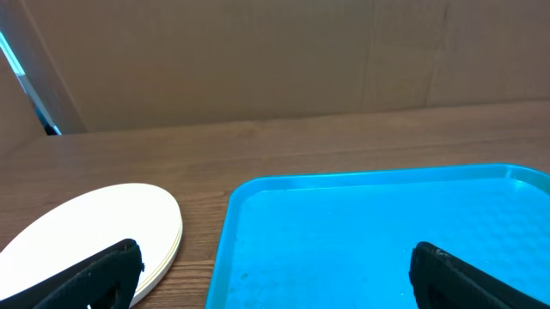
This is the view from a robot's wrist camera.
**Question:** Tell me which of the point at (308, 237) and the point at (127, 45) sits nearer to the lens.
**Answer:** Comparing the point at (308, 237) with the point at (127, 45), the nearer to the camera is the point at (308, 237).

**Question:** Let me know the depth of the point at (265, 280). [cm]
**Answer:** The picture puts the point at (265, 280) at a depth of 27 centimetres.

**Question:** Estimate the real-world distance between the point at (429, 218) and the point at (308, 237). [cm]
**Answer:** The segment joining the point at (429, 218) and the point at (308, 237) has a length of 14 centimetres.

**Question:** I'd like the distance from the camera to the point at (153, 179). [cm]
**Answer:** The z-distance from the camera to the point at (153, 179) is 44 centimetres.

**Question:** How far does the point at (429, 218) lie from the point of view of this shot, in cm?
**Answer:** The point at (429, 218) appears at a camera distance of 32 centimetres.

